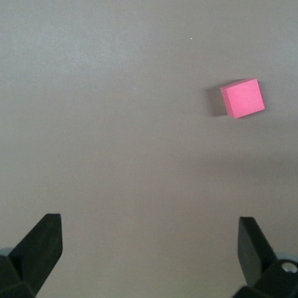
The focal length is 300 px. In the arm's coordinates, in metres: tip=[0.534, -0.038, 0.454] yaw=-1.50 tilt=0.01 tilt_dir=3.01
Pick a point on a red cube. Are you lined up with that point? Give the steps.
Red cube: at (241, 99)
Spot straight below the gripper: (164, 128)
Error right in the image ≈ 0.144 m
Error up in the image ≈ 0.061 m
Image right, in the arm's axes = (cos(yaw), sin(yaw)) = (cos(-1.50), sin(-1.50)) = (0.071, -0.997)
Image up, in the arm's axes = (-sin(yaw), cos(yaw)) = (0.997, 0.071)
Move = error right × image right + error up × image up = 0.144 × (0.071, -0.997) + 0.061 × (0.997, 0.071) = (0.071, -0.139) m
Target = tip + move = (0.534, -0.038) + (0.071, -0.139) = (0.605, -0.177) m
Length of the move = √(0.071² + (-0.139)²) = 0.156 m
Lined up (within 0.02 m)? 0.156 ≥ 0.02, so no
